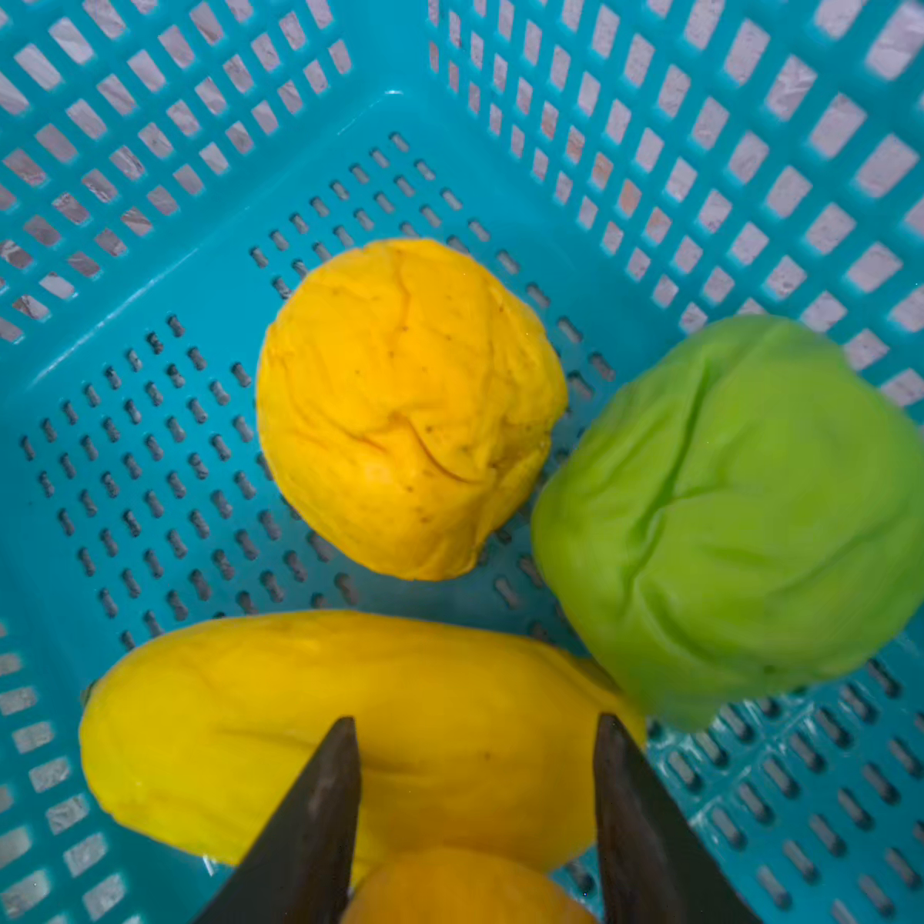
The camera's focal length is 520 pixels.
[request] the green fruit, width
Tell me briefly.
[reply] It's about 6.5 cm across.
